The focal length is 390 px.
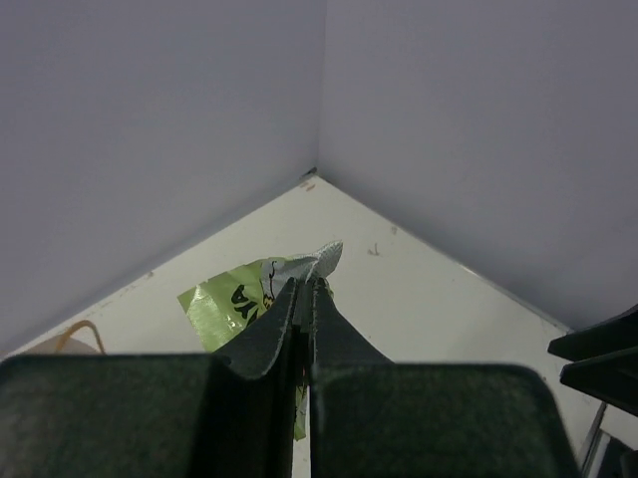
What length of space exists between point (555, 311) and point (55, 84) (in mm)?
880

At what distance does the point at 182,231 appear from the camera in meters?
0.761

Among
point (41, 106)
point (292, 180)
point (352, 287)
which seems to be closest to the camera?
point (41, 106)

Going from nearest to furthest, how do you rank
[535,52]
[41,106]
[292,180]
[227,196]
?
[41,106]
[535,52]
[227,196]
[292,180]

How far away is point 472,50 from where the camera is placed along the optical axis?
613mm

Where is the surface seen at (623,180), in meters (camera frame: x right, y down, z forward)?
(0.435, -0.090, 0.561)

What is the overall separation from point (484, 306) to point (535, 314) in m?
0.094

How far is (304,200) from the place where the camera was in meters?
0.894

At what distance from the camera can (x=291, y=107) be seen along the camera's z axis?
0.818m

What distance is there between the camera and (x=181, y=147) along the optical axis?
0.661m

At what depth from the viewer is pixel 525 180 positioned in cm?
65.8

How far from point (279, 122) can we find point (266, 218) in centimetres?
20.4

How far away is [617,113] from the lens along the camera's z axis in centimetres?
52.6

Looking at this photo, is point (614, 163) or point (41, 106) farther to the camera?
point (614, 163)

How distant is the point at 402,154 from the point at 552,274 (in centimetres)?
36.6

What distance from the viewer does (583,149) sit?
575mm

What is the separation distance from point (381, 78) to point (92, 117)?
1.657ft

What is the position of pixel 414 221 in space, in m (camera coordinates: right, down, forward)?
(0.199, -0.046, 0.872)

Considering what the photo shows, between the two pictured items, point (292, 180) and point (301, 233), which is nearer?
point (301, 233)

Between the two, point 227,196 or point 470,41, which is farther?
point 227,196

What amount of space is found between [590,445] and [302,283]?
2.019 ft

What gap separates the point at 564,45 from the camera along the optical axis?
52.8 cm

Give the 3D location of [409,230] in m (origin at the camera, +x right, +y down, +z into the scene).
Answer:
(0.191, -0.026, 0.888)
